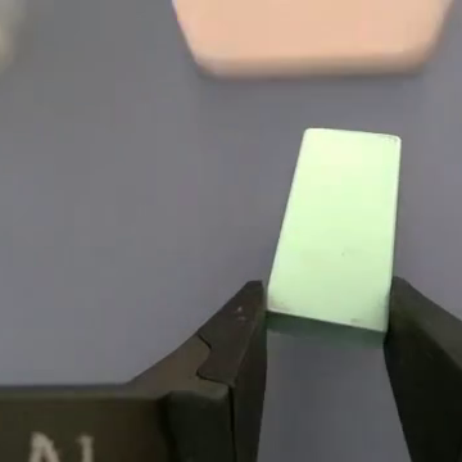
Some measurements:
Could a parallel gripper set to 2.1 inches close around the mint-green bar block @ <334, 225>? Yes or no? Answer: yes
What is the distance between the camera and the mint-green bar block @ <334, 225>? Answer: 4.2 inches
